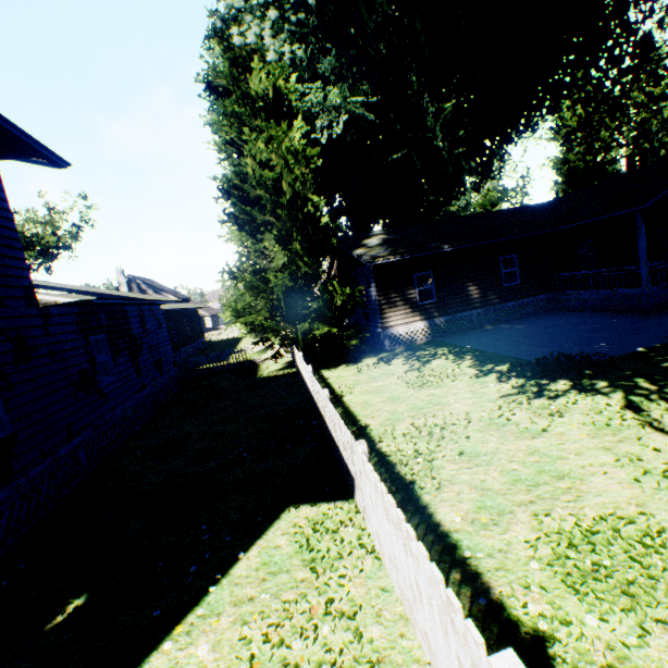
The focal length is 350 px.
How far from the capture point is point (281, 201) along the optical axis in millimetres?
14470

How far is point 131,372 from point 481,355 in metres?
13.3

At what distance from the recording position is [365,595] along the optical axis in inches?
159

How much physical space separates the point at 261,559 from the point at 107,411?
8403mm

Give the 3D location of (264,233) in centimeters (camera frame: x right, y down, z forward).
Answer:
(-306, -451, 1558)

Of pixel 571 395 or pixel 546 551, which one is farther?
pixel 571 395

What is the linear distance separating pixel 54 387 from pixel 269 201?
968 cm

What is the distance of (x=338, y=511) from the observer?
5.66 m

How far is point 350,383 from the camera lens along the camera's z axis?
42.8ft

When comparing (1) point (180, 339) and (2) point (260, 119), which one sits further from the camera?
(1) point (180, 339)

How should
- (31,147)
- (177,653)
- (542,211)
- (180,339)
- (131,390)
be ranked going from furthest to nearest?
(180,339) > (542,211) > (131,390) > (31,147) > (177,653)

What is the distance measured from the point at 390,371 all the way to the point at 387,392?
2.53 m

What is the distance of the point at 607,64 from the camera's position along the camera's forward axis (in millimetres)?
11716

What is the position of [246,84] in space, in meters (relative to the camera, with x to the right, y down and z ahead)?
(-3.79, -10.90, 15.16)

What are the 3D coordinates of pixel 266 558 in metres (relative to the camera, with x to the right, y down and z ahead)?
(-0.95, 3.17, 4.96)

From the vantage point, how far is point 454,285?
18077 millimetres

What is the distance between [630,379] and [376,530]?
8.01 meters

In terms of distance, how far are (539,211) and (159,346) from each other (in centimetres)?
2331

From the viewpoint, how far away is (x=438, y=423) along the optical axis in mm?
8122

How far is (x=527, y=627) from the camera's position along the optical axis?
10.8ft

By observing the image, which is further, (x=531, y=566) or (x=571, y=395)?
(x=571, y=395)

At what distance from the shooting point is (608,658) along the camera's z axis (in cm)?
290

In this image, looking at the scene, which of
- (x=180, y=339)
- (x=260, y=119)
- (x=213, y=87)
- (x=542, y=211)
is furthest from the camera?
(x=180, y=339)
